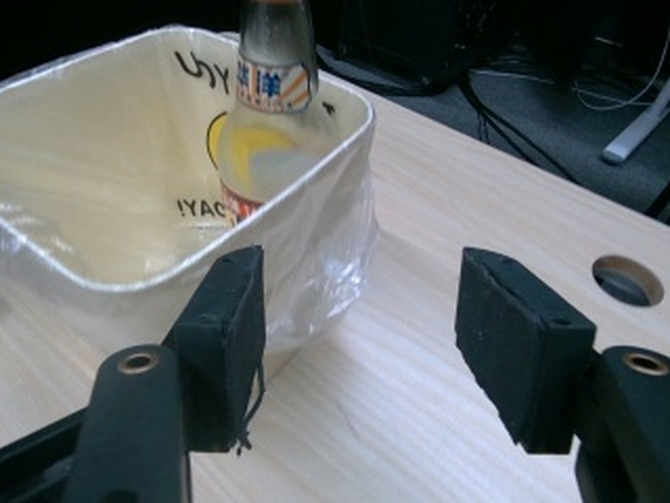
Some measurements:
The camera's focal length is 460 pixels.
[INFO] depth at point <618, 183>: 146 centimetres.
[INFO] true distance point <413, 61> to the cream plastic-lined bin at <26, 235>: 181 centimetres.
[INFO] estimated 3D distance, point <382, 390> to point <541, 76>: 201 centimetres.
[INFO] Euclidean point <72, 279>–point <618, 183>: 166 centimetres.
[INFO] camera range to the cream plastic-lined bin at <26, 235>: 15 centimetres.
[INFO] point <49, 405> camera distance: 25 centimetres.
